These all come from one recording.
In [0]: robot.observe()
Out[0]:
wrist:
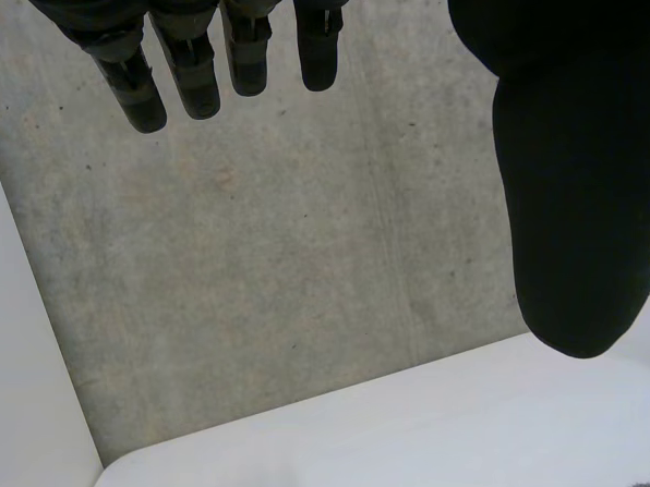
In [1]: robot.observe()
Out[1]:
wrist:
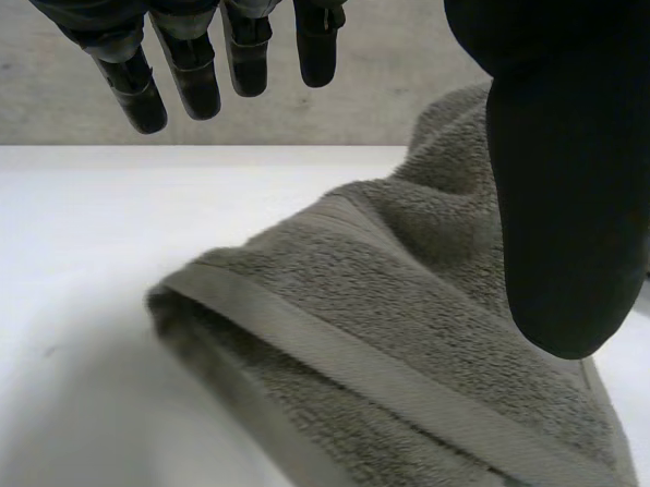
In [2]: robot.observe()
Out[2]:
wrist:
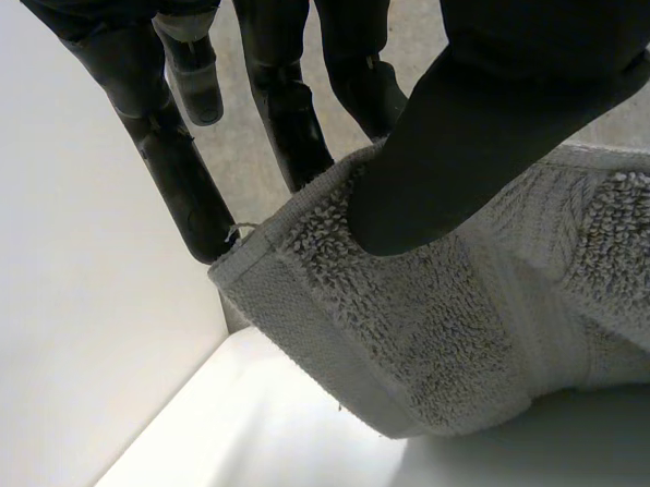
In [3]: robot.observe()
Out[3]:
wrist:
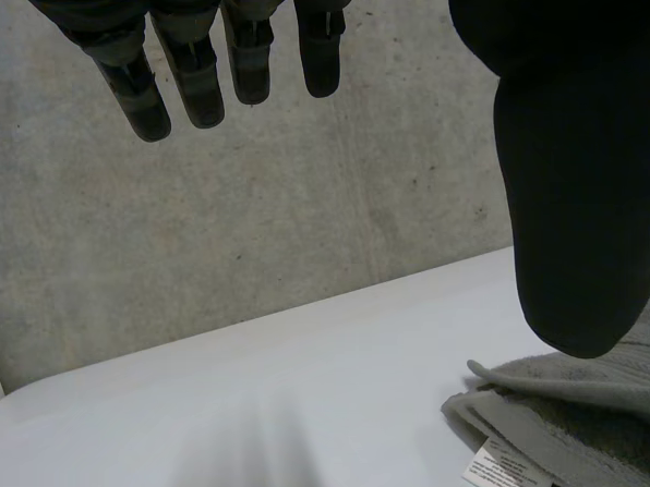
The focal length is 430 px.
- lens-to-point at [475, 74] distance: 72cm
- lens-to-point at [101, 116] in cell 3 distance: 61cm
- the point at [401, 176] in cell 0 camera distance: 74cm
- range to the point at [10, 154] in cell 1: 55cm
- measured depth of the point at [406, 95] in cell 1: 85cm
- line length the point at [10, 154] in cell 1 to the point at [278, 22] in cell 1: 43cm
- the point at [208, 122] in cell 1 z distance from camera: 70cm
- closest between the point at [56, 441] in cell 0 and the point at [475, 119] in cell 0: The point at [56, 441] in cell 0
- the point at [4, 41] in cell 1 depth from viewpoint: 55cm
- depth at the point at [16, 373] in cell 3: 61cm
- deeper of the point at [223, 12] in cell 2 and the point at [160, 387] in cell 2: The point at [223, 12] in cell 2
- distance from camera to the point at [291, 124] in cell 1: 76cm
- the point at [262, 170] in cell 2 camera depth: 63cm
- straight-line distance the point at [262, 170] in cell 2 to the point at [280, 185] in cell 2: 3cm
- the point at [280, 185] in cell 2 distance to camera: 63cm
